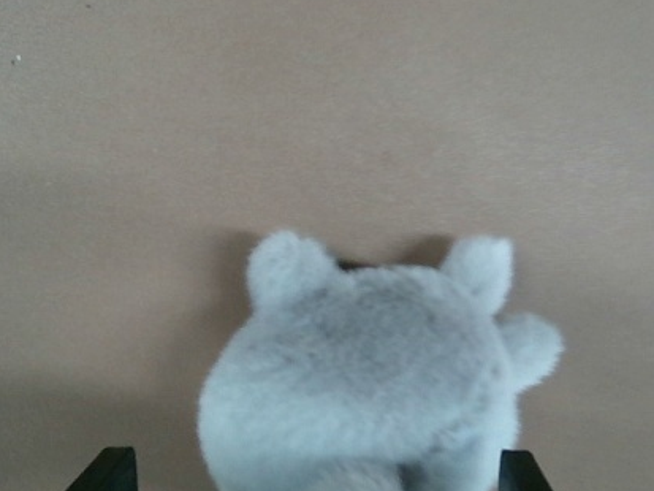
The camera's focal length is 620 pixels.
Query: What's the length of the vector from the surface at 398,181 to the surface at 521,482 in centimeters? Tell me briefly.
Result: Measured point to point, the surface at 398,181 and the surface at 521,482 are 10.3cm apart.
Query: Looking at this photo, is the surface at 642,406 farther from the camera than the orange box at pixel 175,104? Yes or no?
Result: I can't tell, because I don't see any orange box.
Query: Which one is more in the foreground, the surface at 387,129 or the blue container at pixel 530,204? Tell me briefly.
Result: I don't see the blue container anywhere in the frame.
